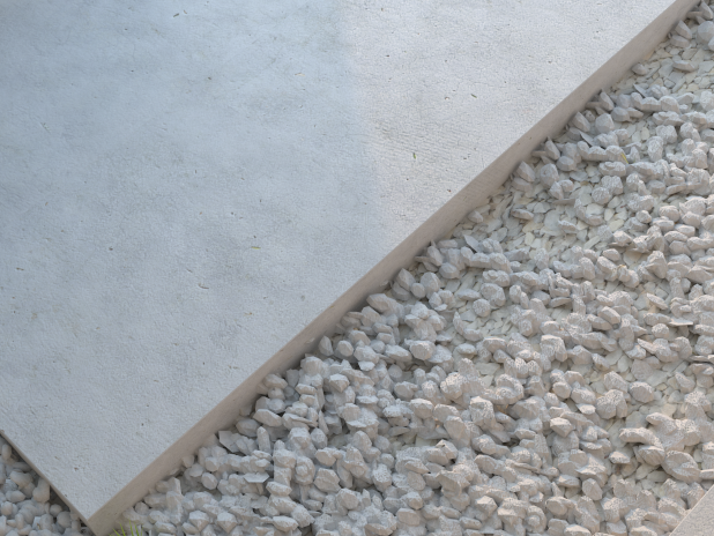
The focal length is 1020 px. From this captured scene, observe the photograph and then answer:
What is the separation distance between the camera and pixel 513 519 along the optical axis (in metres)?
1.99

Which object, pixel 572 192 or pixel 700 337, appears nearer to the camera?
pixel 700 337

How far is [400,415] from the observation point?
215 cm

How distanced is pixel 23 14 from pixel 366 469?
1750 millimetres

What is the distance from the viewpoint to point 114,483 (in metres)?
2.01

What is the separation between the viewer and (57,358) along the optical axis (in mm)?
2212

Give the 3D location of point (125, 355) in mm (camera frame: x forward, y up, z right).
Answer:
(2207, -191, -509)

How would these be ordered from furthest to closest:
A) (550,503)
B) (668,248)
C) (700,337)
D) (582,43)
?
1. (582,43)
2. (668,248)
3. (700,337)
4. (550,503)

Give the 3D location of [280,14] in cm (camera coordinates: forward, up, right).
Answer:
(288, 70, -21)

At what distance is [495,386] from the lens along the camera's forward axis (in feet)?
7.33

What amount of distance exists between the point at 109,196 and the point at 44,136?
0.30 meters

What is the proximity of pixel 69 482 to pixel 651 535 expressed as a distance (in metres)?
1.15

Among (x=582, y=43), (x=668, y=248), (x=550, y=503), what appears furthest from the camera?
(x=582, y=43)

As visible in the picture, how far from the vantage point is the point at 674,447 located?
2111mm

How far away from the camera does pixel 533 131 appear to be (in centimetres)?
256

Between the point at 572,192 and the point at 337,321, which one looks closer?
the point at 337,321

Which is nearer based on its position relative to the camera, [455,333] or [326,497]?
[326,497]

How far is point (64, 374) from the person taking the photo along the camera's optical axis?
2.18m

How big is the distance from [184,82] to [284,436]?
3.49ft

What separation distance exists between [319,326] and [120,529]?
62 centimetres

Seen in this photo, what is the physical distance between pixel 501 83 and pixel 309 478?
3.80ft

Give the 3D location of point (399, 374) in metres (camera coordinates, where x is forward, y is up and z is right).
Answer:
(2.25, -0.24, 0.09)

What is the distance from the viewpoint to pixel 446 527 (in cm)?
200
